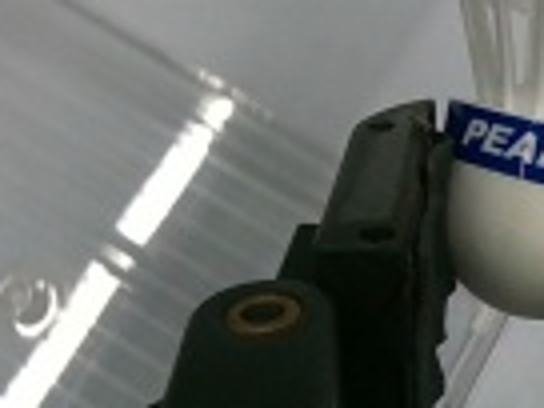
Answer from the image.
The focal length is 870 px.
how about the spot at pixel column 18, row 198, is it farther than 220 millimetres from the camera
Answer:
yes
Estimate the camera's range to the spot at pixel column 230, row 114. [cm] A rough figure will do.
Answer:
29 centimetres
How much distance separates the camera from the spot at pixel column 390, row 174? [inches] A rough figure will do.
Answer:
4 inches
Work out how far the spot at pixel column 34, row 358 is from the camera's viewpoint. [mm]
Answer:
289 millimetres
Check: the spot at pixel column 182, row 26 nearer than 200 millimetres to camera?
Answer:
no
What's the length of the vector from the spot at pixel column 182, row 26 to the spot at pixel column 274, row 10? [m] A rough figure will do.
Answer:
0.03 metres
